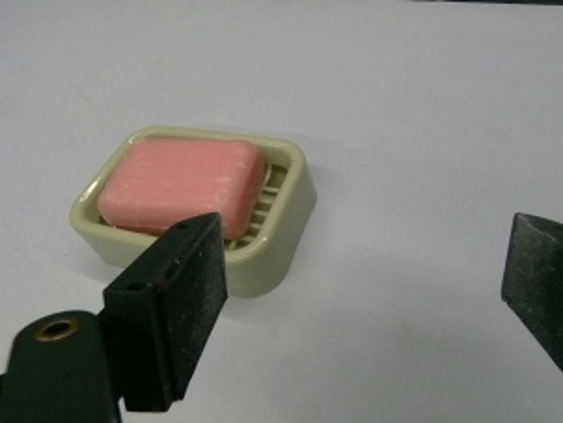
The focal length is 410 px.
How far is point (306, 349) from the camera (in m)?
0.192
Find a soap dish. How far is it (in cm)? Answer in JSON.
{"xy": [258, 256], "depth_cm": 19.2}
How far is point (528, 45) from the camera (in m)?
0.307
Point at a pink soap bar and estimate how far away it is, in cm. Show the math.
Position in the image: (179, 179)
Endpoints: (108, 182), (258, 190)
Apparent size = sqrt((258 - 108)**2 + (190 - 182)**2) = 150 px
Actual size ~ 7.8 cm
Distance from the camera = focal length * actual size / apparent size = 410 * 7.8 / 150 = 21.3 cm
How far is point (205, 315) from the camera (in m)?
0.089
